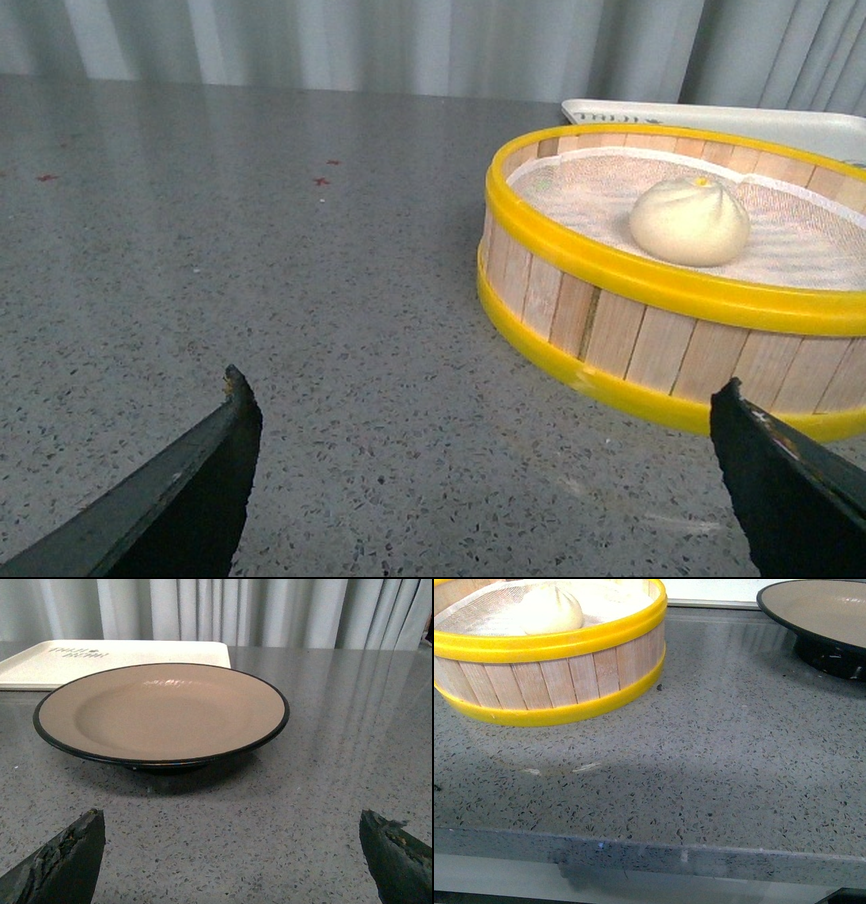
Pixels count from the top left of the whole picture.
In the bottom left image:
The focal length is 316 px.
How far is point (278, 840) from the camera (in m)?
0.203
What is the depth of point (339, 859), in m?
0.190
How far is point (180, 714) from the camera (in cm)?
32.2
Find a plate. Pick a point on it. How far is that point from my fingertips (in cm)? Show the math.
Where the fingertips would meet: at (224, 819), depth ≈ 10.0 cm
Plate: at (160, 709), depth ≈ 33.1 cm
Ahead = object depth - fingertip depth = 33.1 - 10.0 = 23.1 cm
Right of the fingertips ≈ -4.9 cm
Down from the fingertips ≈ -6.3 cm
Straight-line distance = sqrt(ahead^2 + right^2 + down^2) = sqrt(23.1^2 + (-4.9)^2 + (-6.3)^2) = 24.4 cm
